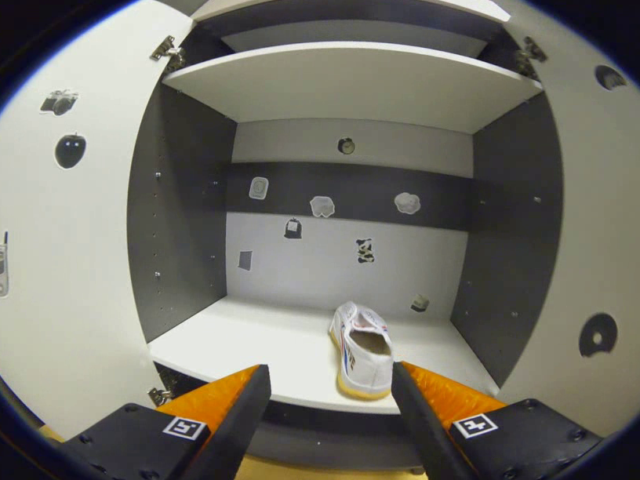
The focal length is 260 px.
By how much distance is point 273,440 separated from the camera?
0.29 meters

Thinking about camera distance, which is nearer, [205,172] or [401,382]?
[401,382]

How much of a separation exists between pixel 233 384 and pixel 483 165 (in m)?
0.49

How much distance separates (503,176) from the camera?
0.29 meters

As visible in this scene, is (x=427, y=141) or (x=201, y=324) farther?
(x=427, y=141)

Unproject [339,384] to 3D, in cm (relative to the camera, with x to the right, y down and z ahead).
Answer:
(2.1, 18.7, 24.1)

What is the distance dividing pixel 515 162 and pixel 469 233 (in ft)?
0.64

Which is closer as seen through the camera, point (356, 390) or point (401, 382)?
point (401, 382)

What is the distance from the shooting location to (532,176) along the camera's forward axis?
220 mm

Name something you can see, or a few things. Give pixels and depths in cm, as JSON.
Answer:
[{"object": "white shoe", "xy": [364, 349], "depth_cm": 23.9}]

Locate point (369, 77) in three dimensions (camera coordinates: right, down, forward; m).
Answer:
(0.062, -0.245, 0.258)

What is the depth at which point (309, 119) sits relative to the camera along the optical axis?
450 mm

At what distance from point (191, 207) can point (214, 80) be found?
23.8 centimetres

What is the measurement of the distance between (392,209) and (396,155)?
0.12 metres

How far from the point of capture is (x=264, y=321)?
1.341 ft

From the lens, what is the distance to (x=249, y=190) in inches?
19.23

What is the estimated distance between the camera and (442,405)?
75mm

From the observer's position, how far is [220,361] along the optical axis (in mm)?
274
